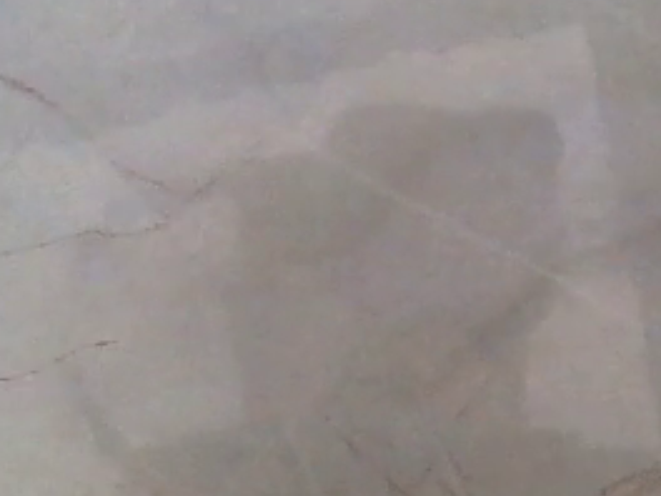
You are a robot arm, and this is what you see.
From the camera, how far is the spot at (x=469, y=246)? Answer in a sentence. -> The camera is separated from the spot at (x=469, y=246) by 9 cm.
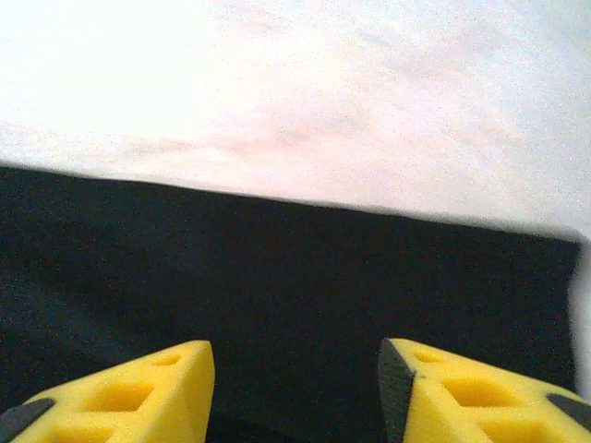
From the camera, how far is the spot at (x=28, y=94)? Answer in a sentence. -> The camera is separated from the spot at (x=28, y=94) by 26 cm.
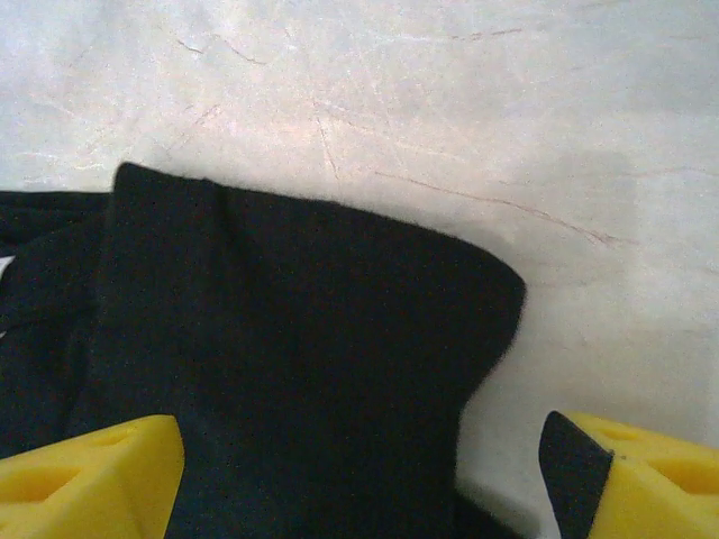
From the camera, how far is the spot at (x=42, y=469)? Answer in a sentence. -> The camera is separated from the spot at (x=42, y=469) by 7 cm.
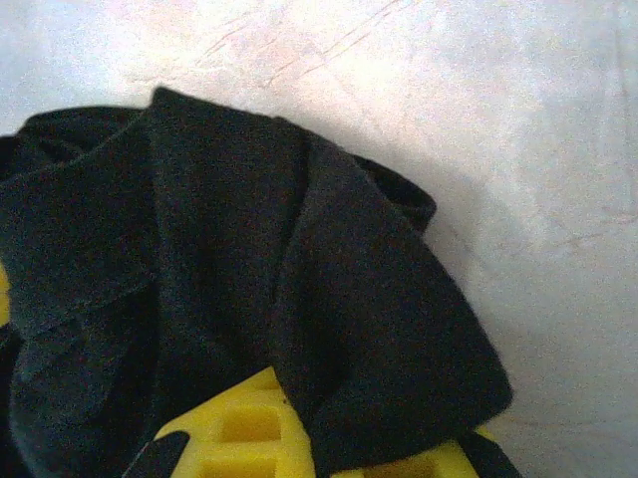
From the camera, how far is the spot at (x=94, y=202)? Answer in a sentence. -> The camera is separated from the spot at (x=94, y=202) by 10 cm.
